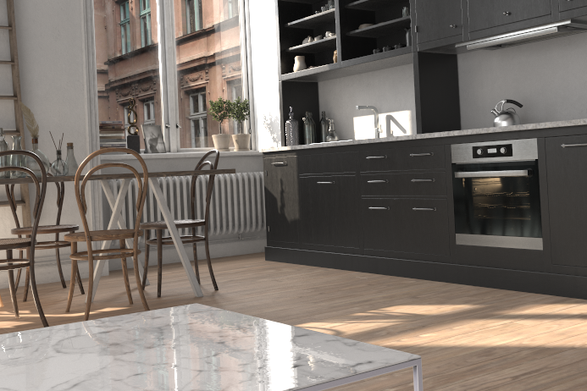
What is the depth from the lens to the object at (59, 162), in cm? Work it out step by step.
Edges: (62, 134), (64, 175)
Real size across the view ≈ 25.2 cm
Apparent size = √((64 - 62)² + (175 - 134)²) = 41 px
Focal length ≈ 750 px
Distance = focal length × real size / apparent size = 750 × 25.2 / 41 = 461.0 cm
